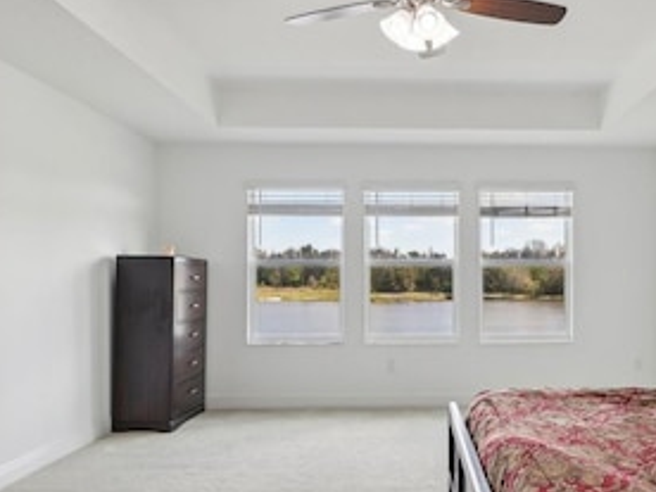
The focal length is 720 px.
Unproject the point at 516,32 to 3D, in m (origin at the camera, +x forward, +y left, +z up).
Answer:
(4.49, -1.20, 1.34)

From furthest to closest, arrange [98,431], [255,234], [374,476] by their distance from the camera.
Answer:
[255,234], [98,431], [374,476]

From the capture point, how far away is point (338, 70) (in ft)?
18.1

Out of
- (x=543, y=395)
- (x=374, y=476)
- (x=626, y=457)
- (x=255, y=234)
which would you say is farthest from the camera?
(x=255, y=234)

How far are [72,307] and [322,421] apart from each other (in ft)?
6.82

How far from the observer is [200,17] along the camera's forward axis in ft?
14.9

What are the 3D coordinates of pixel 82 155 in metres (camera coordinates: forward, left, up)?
(5.42, 1.68, 0.62)

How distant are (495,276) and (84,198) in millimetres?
3542

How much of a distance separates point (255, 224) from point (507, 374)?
271 centimetres

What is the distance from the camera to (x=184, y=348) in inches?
237

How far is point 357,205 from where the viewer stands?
6.73 meters

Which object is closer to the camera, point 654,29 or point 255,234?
point 654,29

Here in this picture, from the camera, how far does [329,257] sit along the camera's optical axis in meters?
6.79

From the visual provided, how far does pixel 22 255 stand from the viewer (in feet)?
15.2

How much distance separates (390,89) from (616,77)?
179cm

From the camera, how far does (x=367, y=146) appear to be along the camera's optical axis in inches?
263

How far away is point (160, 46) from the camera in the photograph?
15.4ft

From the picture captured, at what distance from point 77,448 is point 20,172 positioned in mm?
1941

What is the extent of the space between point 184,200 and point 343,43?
2.56 metres

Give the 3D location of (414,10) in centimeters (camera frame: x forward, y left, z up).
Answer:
(309, -38, 99)

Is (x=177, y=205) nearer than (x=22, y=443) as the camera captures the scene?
No

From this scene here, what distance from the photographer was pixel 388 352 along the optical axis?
665cm

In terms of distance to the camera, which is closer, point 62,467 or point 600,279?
point 62,467
